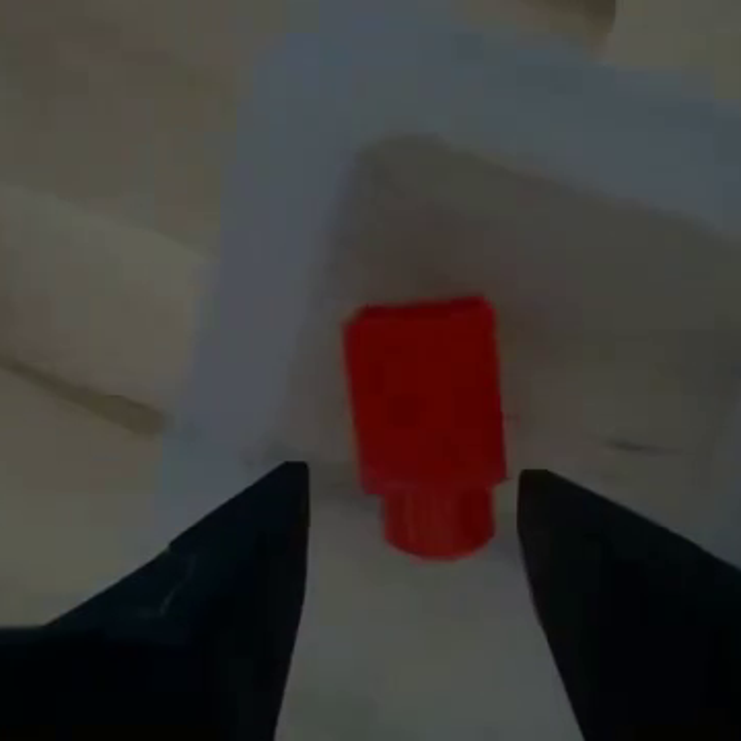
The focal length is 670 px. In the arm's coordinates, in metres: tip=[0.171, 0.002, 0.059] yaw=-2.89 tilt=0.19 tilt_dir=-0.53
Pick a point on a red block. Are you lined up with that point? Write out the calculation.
Red block: at (422, 412)
Going straight down, the gripper lands at: (432, 421)
Offset right in the picture ≈ -0.003 m
Offset up in the picture ≈ 0.002 m
Picture right, in the arm's axes = (cos(yaw), sin(yaw)) = (cos(-2.89), sin(-2.89)) = (-0.969, -0.249)
Picture up, in the arm's axes = (-sin(yaw), cos(yaw)) = (0.249, -0.969)
Move = offset right * picture right + offset up * picture up = -0.003 * (-0.969, -0.249) + 0.002 * (0.249, -0.969) = (0.003, -0.001) m
Goal = tip + move = (0.171, 0.002) + (0.003, -0.001) = (0.174, 0.001) m
Distance to move = sqrt(0.003^2 + (-0.001)^2) = 0.003 m
Lined up (within 0.02 m)? 0.003 < 0.02, so yes
